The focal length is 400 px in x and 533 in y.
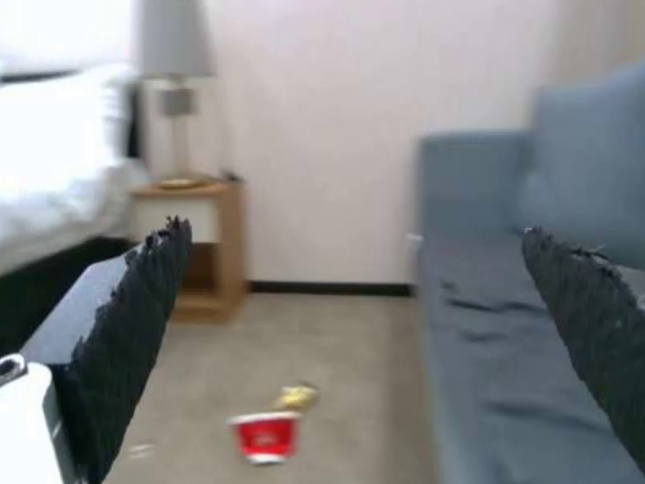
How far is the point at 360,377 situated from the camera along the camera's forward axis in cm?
135.8

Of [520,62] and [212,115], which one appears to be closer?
[520,62]

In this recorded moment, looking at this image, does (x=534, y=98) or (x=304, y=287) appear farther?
(x=304, y=287)

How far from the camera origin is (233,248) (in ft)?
5.947

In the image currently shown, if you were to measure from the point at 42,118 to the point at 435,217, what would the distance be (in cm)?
173.4

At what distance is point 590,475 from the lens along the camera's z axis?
19.22 inches

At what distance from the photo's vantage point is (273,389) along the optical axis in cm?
130.5

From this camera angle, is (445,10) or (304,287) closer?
(445,10)

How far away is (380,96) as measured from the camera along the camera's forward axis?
5.830 ft

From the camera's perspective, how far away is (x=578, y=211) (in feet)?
3.957

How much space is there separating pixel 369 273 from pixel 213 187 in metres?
0.778

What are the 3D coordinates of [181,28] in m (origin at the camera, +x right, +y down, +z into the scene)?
(-0.560, -0.639, 1.567)

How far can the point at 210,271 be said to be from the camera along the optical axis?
1.945 meters

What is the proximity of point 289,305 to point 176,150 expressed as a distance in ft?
2.667

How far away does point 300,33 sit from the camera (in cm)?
178.5

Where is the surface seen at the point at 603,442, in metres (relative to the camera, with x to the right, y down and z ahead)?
(0.382, 0.205, 0.538)

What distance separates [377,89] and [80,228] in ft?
4.145

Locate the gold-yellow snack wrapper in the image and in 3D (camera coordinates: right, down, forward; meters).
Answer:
(294, 396), at (-0.086, 0.356, 1.225)
